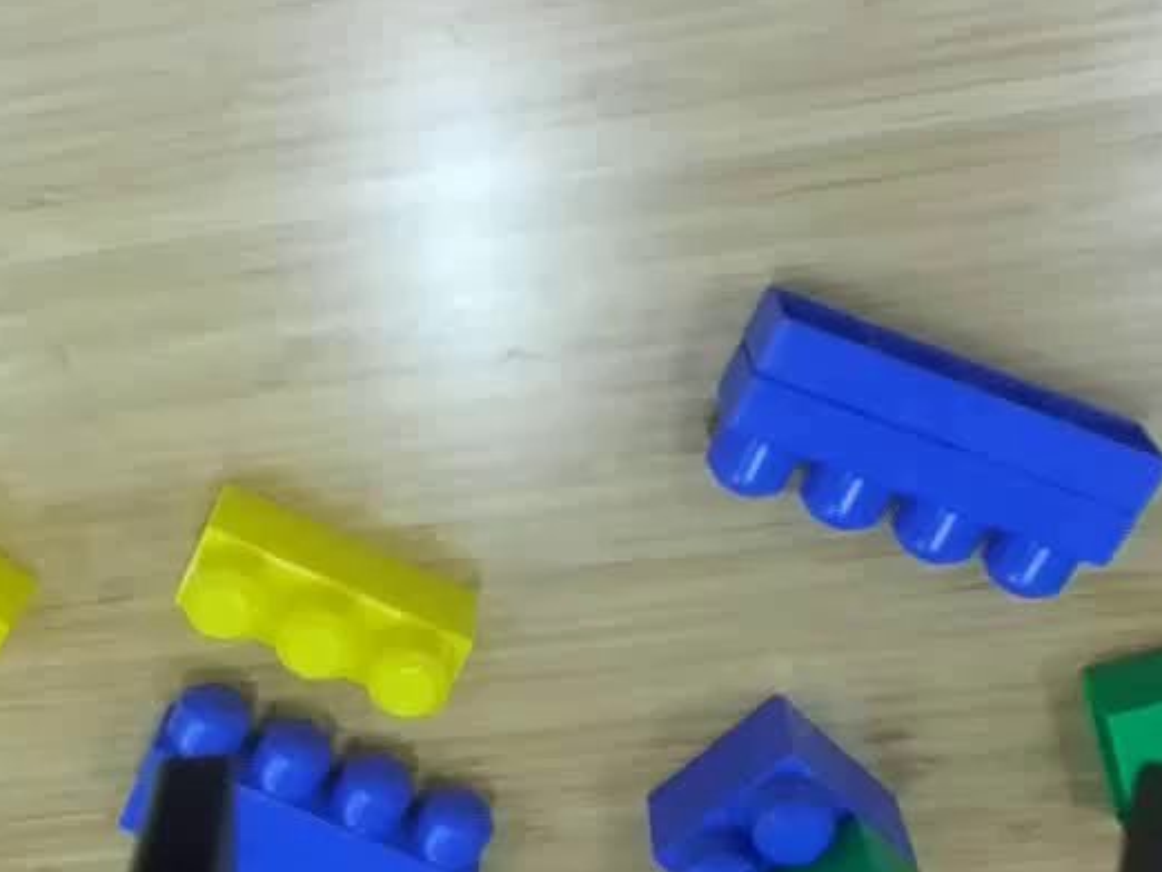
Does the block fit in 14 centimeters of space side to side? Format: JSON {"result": true}
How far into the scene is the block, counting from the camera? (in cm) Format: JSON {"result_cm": 49.9}
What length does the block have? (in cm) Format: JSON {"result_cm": 13.6}
